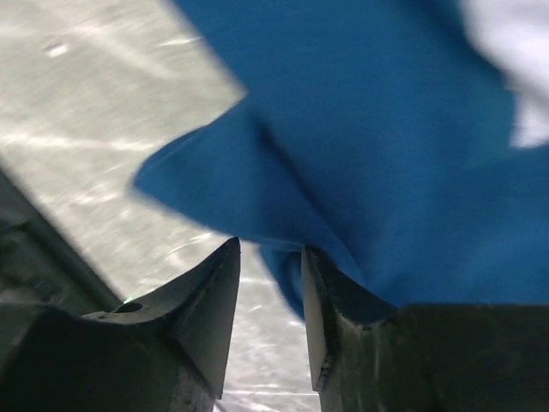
Between pixel column 224, row 78 and pixel column 172, row 269, the more distant from the lens is pixel column 172, row 269.
Between pixel column 489, row 257 and pixel column 103, row 30, the more distant from the lens is pixel column 489, row 257.
Between pixel column 467, row 64 and pixel column 340, row 285, the more distant from the lens is pixel column 467, row 64.
The depth of pixel column 196, row 47 is 0.141 meters.
